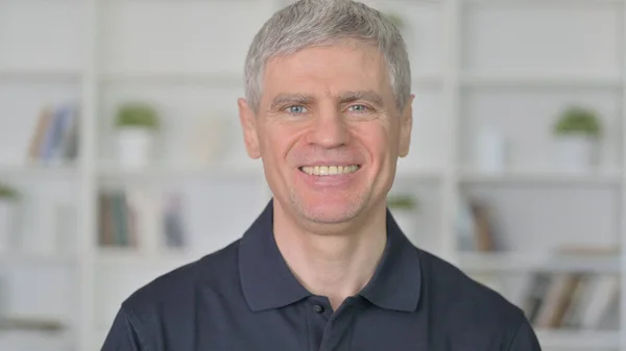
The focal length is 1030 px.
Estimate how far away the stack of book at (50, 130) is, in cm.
423.0
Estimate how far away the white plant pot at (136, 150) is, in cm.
418.4
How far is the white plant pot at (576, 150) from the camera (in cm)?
423.4
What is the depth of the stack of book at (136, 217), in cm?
422.7
